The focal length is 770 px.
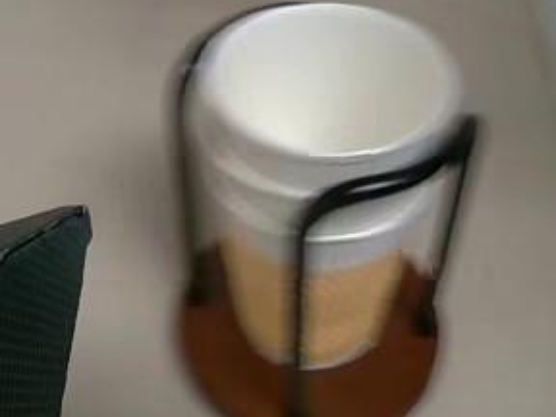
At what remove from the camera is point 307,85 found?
220mm

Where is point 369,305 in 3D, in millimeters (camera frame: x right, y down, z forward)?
(30, 31, 256)

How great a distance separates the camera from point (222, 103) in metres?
0.203

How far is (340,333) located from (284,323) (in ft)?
0.081

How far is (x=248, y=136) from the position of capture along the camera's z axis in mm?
198

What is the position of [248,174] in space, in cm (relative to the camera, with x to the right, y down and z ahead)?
(-0.8, -0.9, 20.7)

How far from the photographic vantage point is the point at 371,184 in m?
0.196

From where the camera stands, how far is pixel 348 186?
19.6cm

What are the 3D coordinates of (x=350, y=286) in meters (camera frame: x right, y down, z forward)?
(0.022, 0.023, 0.235)

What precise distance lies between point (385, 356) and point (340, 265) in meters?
0.079

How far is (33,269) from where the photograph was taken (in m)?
0.084

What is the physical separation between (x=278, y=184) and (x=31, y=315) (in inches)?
4.94

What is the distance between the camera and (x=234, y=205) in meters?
0.222

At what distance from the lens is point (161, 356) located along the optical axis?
0.953 feet

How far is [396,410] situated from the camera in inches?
10.88

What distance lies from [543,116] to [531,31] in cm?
7.8
